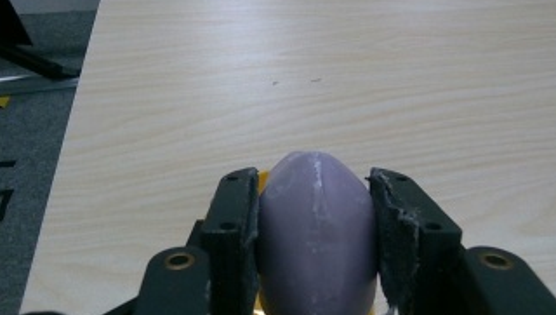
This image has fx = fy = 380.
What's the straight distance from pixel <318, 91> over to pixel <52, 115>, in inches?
42.9 in
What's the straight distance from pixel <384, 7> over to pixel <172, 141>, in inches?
10.0 in
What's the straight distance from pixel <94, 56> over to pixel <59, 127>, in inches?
36.0 in
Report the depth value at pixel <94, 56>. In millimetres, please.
323 mm
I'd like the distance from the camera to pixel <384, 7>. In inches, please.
14.9 in
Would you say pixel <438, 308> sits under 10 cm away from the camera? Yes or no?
Yes
